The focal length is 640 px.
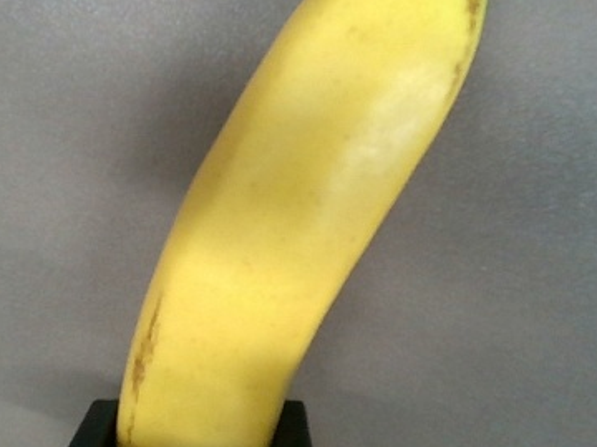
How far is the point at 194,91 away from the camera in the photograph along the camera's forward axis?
0.486ft

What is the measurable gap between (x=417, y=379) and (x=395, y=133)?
8.0 cm

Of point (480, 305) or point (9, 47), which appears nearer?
point (9, 47)

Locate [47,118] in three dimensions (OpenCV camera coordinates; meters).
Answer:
(-0.060, -0.025, 0.149)

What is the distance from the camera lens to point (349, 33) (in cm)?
11.4

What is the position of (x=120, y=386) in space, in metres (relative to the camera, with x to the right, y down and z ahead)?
(-0.048, 0.044, 0.170)

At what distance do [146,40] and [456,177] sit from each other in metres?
0.08

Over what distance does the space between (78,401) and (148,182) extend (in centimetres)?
6.5

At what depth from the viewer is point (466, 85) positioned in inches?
5.91

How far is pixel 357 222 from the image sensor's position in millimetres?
121

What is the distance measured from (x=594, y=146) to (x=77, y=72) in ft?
0.40

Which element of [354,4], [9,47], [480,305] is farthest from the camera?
[480,305]

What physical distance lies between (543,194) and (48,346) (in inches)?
5.14

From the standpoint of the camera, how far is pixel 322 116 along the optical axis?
116mm

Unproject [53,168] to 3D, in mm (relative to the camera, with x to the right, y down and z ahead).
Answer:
(-60, -14, 152)

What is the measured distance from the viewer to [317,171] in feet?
0.38

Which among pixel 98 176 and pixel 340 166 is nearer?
pixel 340 166

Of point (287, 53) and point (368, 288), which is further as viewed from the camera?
point (368, 288)

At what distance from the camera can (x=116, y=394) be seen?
17.1cm

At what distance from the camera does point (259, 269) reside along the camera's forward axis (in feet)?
0.40

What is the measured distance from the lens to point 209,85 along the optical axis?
5.83 inches

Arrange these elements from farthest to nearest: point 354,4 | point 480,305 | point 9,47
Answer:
point 480,305
point 9,47
point 354,4
